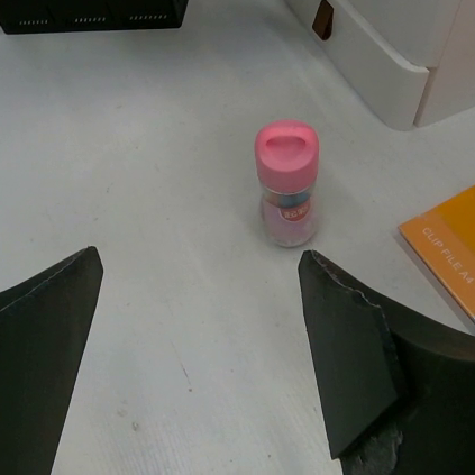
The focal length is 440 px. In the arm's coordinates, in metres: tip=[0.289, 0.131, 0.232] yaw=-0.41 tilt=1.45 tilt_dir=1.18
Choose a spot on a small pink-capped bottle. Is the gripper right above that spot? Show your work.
Small pink-capped bottle: at (286, 184)
Going straight down, the gripper lands at: (245, 384)
Gap right in the picture: about 0.038 m
Gap up in the picture: about 0.104 m
Picture right, in the arm's axes = (cos(yaw), sin(yaw)) = (cos(-0.41), sin(-0.41)) = (0.917, -0.399)
Picture up, in the arm's axes = (-sin(yaw), cos(yaw)) = (0.399, 0.917)
Move = gap right * picture right + gap up * picture up = 0.038 * (0.917, -0.399) + 0.104 * (0.399, 0.917) = (0.076, 0.080) m
New position = tip + move = (0.289, 0.131) + (0.076, 0.080) = (0.365, 0.211) m
Length of the move = sqrt(0.076^2 + 0.080^2) = 0.110 m
Lined up (within 0.02 m)? 0.110 >= 0.02, so no
